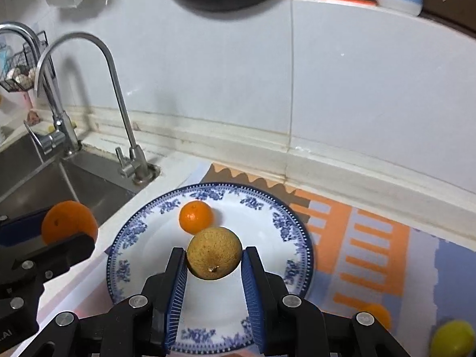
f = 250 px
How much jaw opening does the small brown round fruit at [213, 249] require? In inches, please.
1.0 in
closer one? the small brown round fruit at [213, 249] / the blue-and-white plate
The small brown round fruit
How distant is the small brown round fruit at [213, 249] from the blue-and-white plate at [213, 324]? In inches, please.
4.8 in
